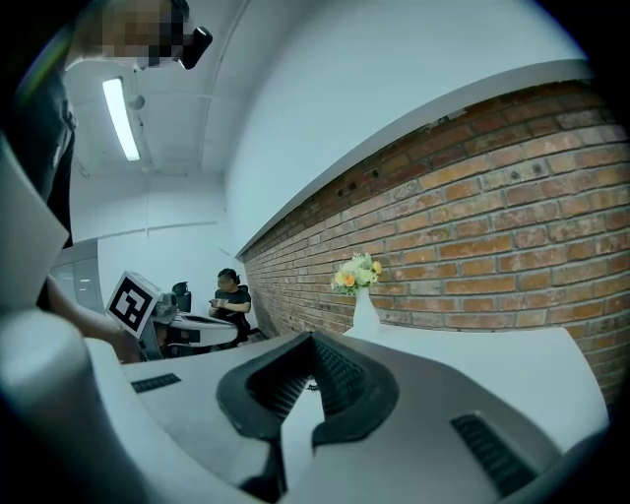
What depth does the camera see the point at <434, 337> at?
A) 2.3 feet
B) 1.2 feet
B
What depth does the camera see the point at <265, 312> at?
A) 10.3 feet
B) 6.1 feet
B
What depth does the camera see the point at <206, 150> at?
A) 0.8 feet
B) 5.6 feet
C) 2.9 feet
D) 1.5 feet
B
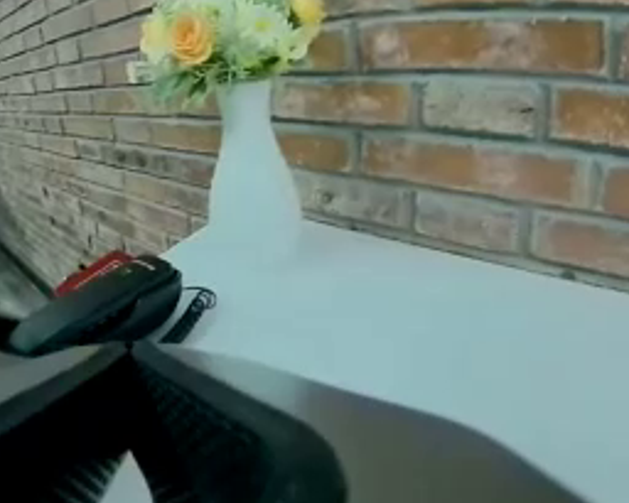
What depth does the camera see the point at <94, 123> at?
A) 1.4 feet
B) 0.9 feet
C) 2.1 feet
C
What depth does the camera see the point at <254, 312> at?
A) 0.7 feet
B) 1.2 feet
C) 2.0 feet
D) 3.2 feet
B
What depth does the camera see the point at <340, 92> at?
A) 1.3 feet
B) 2.1 feet
A
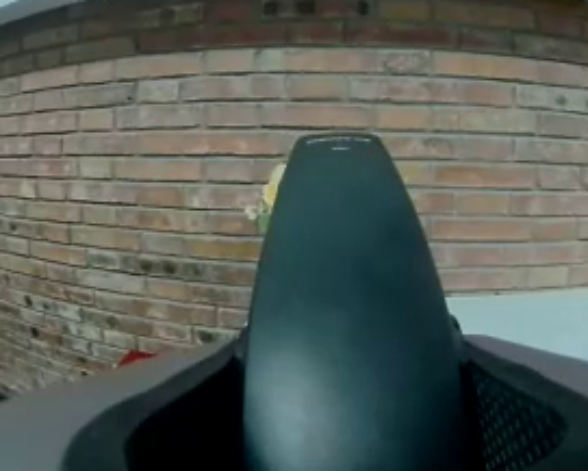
What depth does the camera see the point at <170, 131> at?
A) 2.2 feet
B) 1.1 feet
A
What depth does the camera see the point at <220, 174> at?
A) 2.3 feet
B) 3.9 feet
C) 1.3 feet
D) 0.8 feet
A
What depth does the camera see the point at <539, 157> at?
A) 3.0 feet
B) 7.9 feet
C) 4.9 feet
D) 1.8 feet
D
